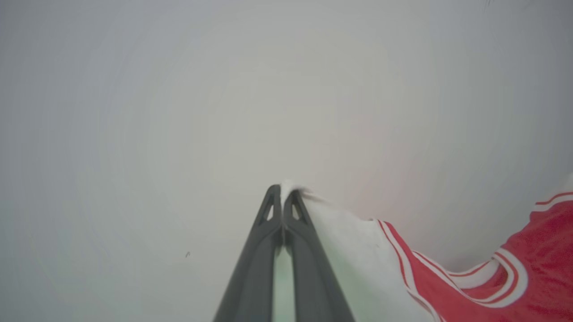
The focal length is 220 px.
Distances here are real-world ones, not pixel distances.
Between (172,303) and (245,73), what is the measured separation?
0.341 metres

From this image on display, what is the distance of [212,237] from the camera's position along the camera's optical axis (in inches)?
12.16

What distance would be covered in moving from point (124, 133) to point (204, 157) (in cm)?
11.5

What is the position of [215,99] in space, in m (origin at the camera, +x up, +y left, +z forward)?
(0.082, 0.104, 0.325)

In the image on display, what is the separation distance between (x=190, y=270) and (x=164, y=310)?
63mm

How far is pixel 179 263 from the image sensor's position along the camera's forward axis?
0.962 feet

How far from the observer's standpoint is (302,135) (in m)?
0.350

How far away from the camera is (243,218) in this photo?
12.82 inches

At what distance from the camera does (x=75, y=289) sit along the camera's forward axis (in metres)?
0.281

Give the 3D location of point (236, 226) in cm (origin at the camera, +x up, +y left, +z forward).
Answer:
(-10.4, 7.2, 32.2)

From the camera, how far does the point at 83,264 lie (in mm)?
279

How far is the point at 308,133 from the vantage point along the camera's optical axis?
1.157 feet

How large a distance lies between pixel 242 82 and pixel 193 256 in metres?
0.259

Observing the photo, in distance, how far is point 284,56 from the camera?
33.8cm

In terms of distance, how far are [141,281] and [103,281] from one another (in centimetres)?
5.4

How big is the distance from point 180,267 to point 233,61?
0.301 m

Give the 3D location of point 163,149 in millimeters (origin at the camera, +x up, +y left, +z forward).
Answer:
(9, 175, 312)

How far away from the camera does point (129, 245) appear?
0.930 ft
